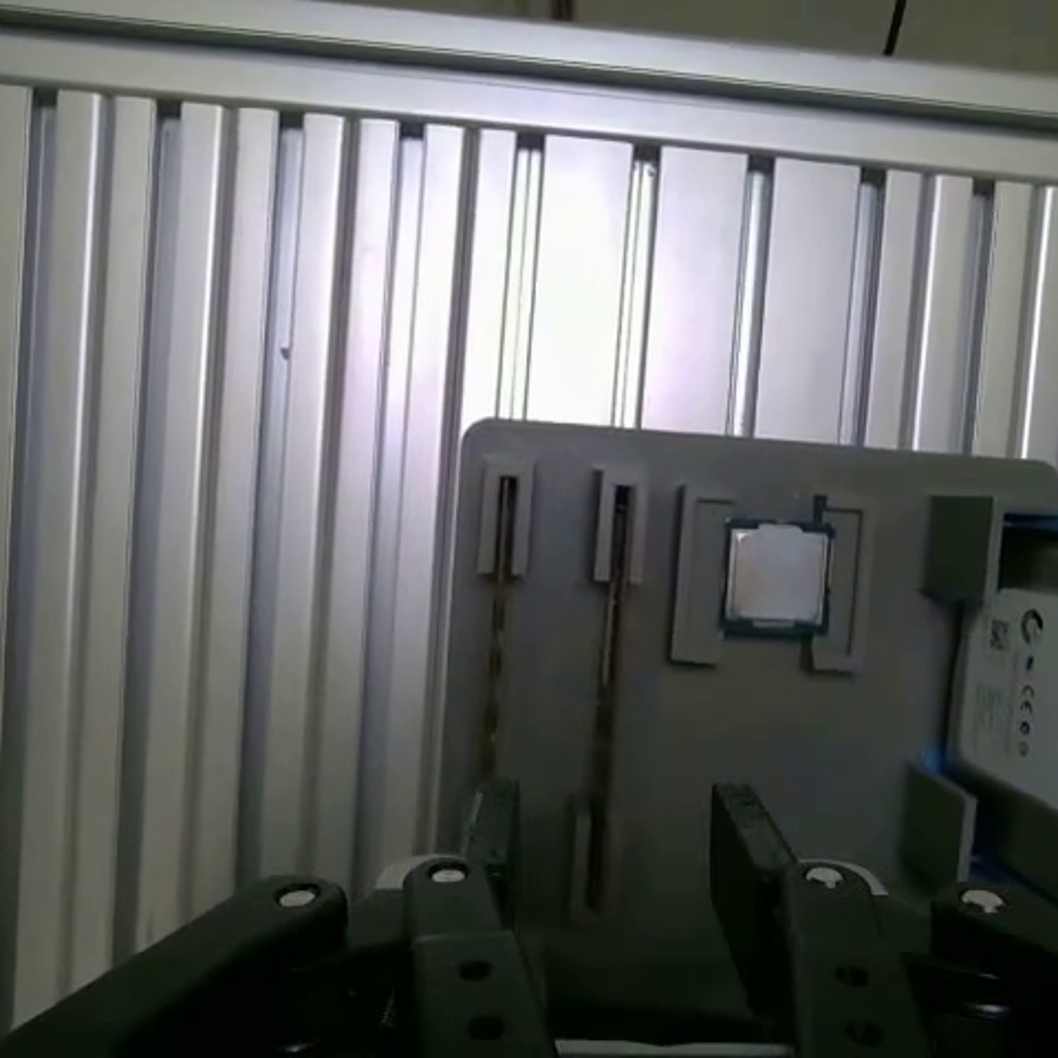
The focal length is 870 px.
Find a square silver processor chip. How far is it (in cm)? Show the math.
Position in the image: (776, 578)
Edge pixels: (773, 633), (781, 523)
Apparent span = √((781 − 773)² + (633 − 523)²) = 110 px
Physical span ≈ 3.6 cm
Depth = focal length × physical span / apparent span = 870 × 3.6 / 110 = 28.5 cm
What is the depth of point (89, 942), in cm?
29.6
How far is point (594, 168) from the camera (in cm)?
29.1
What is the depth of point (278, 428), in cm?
29.1
